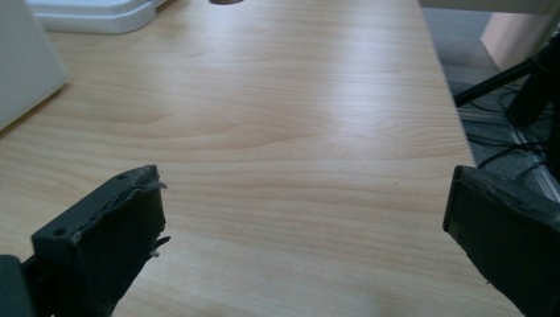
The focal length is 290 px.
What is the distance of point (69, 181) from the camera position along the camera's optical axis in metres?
0.160

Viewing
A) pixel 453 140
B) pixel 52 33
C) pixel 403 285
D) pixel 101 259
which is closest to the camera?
pixel 101 259

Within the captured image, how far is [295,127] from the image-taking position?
190 mm

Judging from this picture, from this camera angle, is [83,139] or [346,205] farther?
[83,139]

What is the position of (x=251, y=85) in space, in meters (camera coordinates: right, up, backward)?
(-0.022, 0.058, -0.229)

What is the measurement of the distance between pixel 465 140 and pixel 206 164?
159mm

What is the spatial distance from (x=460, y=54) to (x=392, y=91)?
146.8cm

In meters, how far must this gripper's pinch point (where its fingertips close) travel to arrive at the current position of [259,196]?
0.044

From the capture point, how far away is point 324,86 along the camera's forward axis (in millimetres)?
226

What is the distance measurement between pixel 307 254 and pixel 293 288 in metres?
0.016

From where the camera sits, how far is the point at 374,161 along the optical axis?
0.166 m

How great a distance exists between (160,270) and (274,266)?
49 millimetres

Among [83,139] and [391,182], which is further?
[83,139]

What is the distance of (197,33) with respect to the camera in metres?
0.308

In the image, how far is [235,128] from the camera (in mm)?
190

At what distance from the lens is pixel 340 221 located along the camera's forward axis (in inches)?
5.44

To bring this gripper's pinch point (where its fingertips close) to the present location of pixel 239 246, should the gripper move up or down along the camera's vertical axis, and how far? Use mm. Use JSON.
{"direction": "down", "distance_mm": 33}

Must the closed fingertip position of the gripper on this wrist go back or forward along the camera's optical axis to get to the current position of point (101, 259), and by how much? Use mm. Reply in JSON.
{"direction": "back", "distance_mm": 51}

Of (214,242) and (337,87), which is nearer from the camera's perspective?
(214,242)

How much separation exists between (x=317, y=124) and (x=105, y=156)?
0.134 m

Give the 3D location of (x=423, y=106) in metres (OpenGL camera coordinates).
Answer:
(0.103, 0.037, -0.204)

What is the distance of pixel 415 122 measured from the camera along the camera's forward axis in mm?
191

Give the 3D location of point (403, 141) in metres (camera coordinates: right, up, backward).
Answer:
(0.077, 0.010, -0.178)

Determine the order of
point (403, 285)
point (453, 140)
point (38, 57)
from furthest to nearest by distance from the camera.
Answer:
point (38, 57) > point (453, 140) > point (403, 285)

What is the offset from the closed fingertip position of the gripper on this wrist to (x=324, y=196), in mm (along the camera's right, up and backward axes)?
(14, -13, -37)

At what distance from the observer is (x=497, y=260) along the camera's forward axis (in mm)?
71
